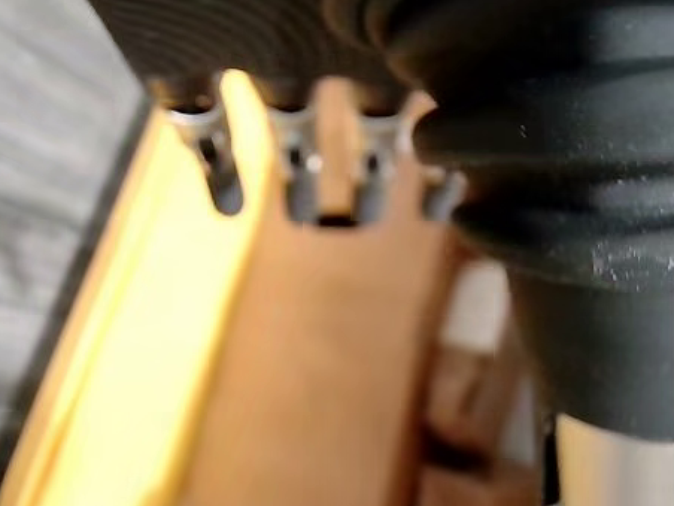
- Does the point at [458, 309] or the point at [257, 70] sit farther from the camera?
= point at [458, 309]
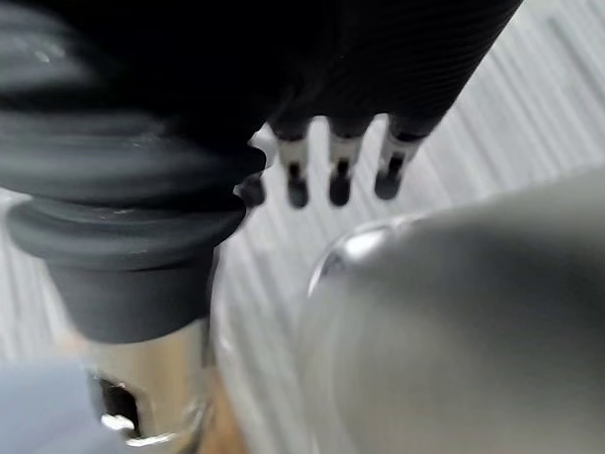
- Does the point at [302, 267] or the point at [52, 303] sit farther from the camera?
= point at [52, 303]
